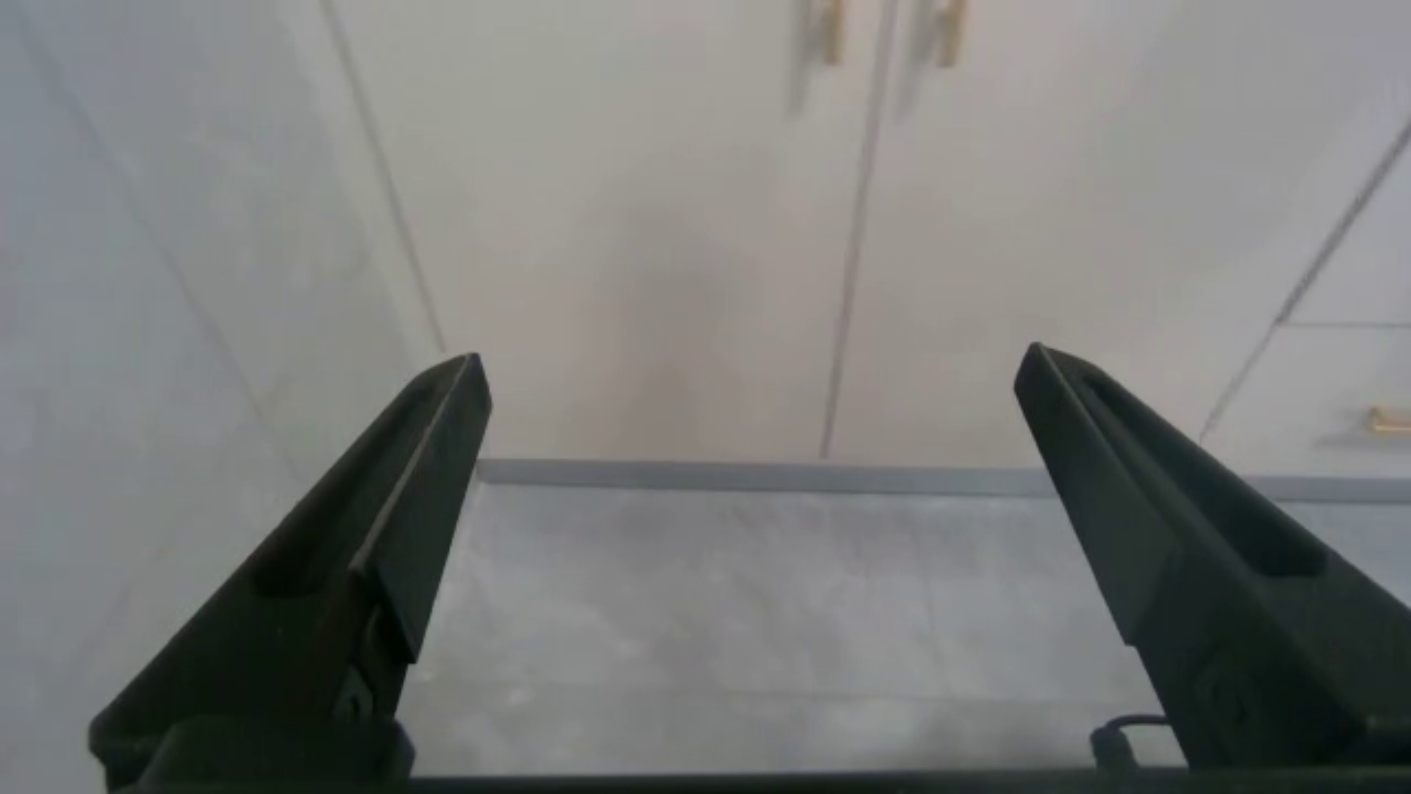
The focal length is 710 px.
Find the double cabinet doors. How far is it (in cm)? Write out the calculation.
Position in the image: (662, 199)
Endpoints: (411, 233), (1326, 233)
Span in the image = 1326 − 411 = 915 px
Real span ≈ 82.0 cm
Depth = focal length × real span / span in the image = 710 × 82.0 / 915 = 63.6 cm
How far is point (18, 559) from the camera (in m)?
0.350
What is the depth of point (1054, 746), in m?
0.717
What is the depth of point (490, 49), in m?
0.540
